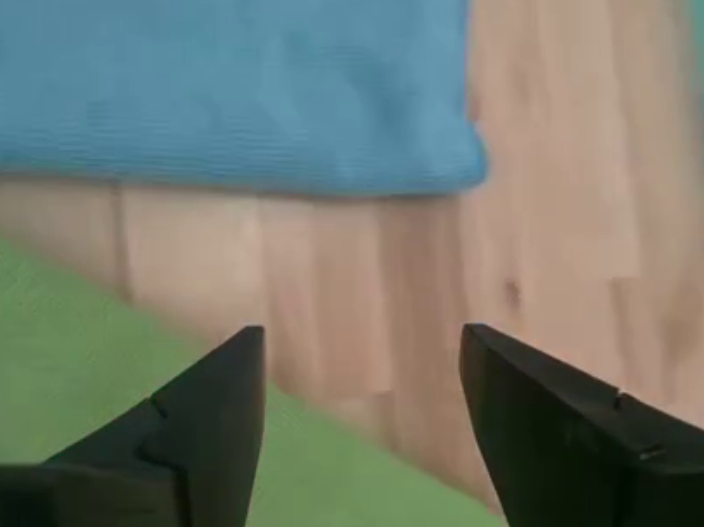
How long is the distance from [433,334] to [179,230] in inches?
4.02

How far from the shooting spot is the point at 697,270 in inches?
10.92

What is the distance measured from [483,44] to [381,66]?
0.166 feet

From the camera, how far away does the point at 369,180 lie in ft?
0.68

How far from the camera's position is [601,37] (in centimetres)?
26.0

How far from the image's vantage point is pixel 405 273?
214mm

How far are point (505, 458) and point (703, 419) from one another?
0.771 feet

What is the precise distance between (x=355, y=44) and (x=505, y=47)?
70 millimetres

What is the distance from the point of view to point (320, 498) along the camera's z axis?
18.9 centimetres

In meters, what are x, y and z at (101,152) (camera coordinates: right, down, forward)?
(-0.079, -0.035, 0.169)

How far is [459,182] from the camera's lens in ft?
0.73

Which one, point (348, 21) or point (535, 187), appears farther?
point (535, 187)

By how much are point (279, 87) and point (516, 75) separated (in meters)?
0.11

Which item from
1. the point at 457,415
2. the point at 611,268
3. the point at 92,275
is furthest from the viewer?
the point at 611,268

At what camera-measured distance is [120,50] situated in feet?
0.57

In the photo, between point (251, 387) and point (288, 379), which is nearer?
point (251, 387)

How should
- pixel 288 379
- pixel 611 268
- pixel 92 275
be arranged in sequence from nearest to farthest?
pixel 92 275 < pixel 288 379 < pixel 611 268

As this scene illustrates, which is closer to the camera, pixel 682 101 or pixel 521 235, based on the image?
pixel 521 235

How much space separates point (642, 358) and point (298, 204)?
0.17 meters

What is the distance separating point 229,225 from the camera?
0.613 feet

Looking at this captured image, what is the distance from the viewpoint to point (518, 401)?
0.275 ft

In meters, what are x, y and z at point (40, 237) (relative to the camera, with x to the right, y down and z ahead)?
(-0.095, -0.008, 0.163)

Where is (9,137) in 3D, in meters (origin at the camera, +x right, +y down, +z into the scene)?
(-0.102, -0.038, 0.158)
